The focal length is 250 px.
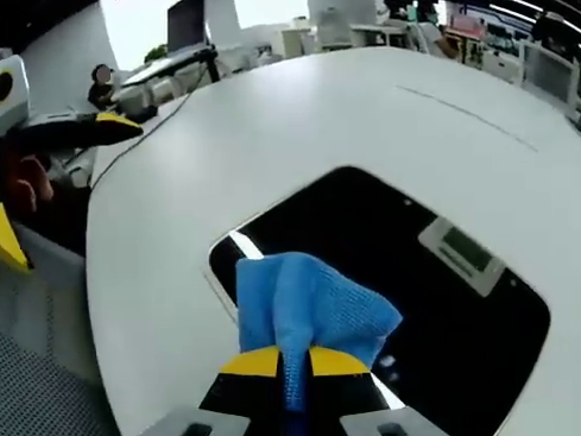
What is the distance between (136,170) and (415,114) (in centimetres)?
42.8

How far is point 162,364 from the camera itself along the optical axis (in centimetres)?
12.8

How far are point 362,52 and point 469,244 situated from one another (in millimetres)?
894

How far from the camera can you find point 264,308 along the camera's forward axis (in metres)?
0.126

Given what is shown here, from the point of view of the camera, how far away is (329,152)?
0.265 metres

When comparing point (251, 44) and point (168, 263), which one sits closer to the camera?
point (168, 263)

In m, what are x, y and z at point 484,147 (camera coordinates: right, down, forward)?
(0.254, -0.097, 0.248)

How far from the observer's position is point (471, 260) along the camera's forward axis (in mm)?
142

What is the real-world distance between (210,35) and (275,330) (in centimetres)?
509.1

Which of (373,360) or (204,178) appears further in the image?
(204,178)

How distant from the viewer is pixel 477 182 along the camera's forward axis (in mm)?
205

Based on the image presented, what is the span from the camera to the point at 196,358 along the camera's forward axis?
0.130 metres

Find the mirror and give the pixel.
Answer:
(446, 302)

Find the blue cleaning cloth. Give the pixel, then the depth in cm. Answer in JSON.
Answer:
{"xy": [305, 299], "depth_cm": 11.6}

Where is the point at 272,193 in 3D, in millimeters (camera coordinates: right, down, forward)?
(-16, -23, 230)

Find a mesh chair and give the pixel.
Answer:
[0, 384]

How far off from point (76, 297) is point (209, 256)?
0.146 m

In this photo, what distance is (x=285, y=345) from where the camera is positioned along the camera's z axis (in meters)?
0.097

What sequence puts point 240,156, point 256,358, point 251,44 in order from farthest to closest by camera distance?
point 251,44, point 240,156, point 256,358

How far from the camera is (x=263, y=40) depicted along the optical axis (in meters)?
4.098
